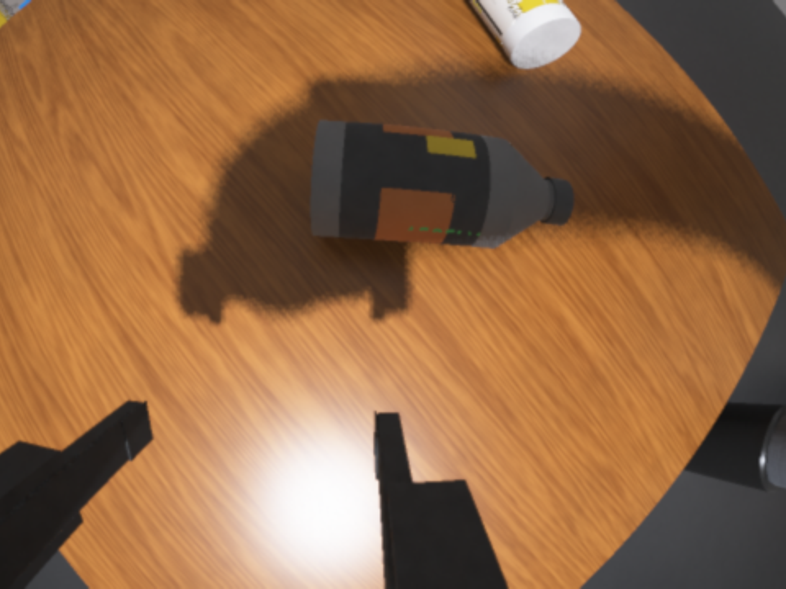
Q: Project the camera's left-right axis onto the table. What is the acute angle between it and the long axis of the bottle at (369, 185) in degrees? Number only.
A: 2
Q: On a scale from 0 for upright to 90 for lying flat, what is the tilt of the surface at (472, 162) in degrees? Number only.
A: 88
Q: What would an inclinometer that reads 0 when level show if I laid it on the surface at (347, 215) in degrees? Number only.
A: 58
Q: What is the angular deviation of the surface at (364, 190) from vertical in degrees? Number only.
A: 57
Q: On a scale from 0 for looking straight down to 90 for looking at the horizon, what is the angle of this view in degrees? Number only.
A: 11
